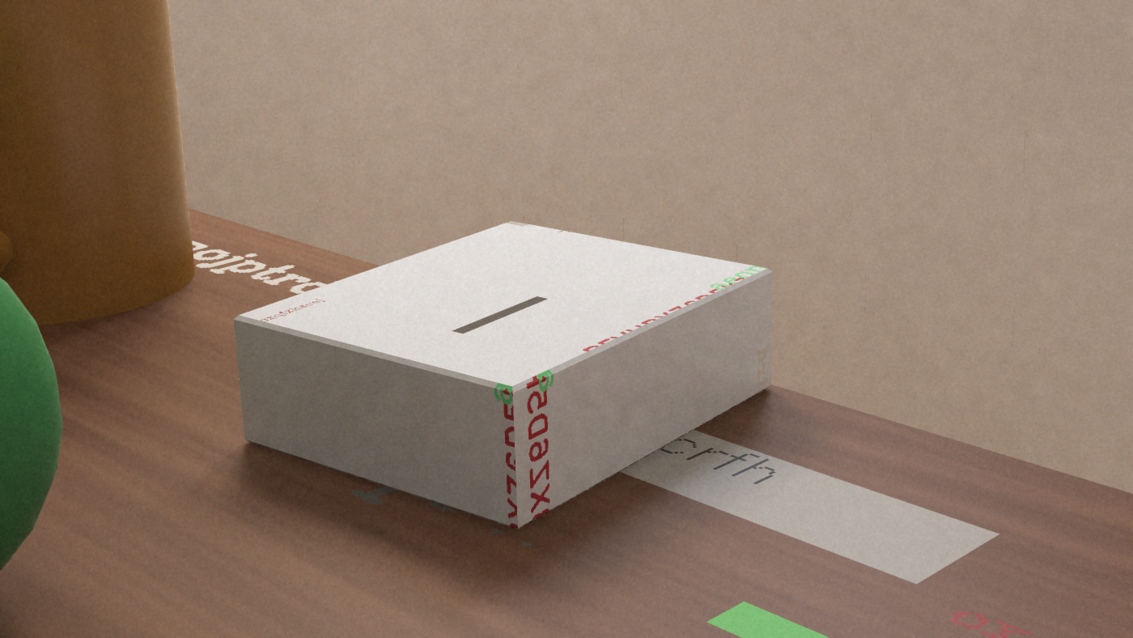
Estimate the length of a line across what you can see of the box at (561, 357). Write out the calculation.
True span ≈ 10.5 cm
Edge pixels: (286, 453), (772, 285)
Apparent span = √((772 − 286)² + (453 − 285)²) = 514 px
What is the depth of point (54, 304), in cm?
40.4
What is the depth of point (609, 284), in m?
0.34
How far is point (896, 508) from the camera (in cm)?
29.4
